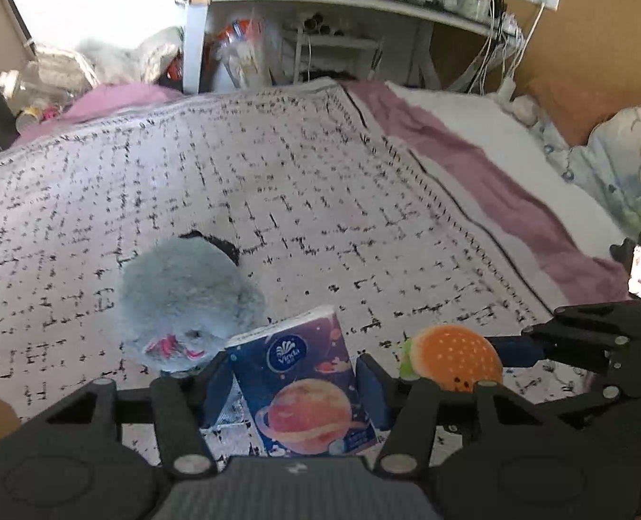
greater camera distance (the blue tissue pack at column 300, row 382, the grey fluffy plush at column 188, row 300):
The grey fluffy plush
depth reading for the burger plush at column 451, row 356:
163 millimetres
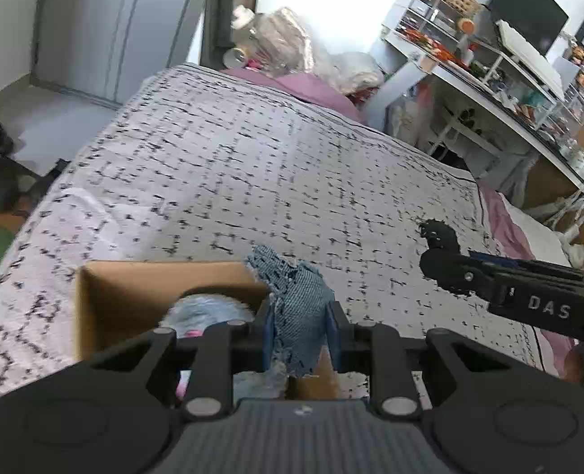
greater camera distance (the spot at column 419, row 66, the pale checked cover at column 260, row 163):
The spot at column 419, row 66
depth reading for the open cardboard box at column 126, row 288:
212 millimetres
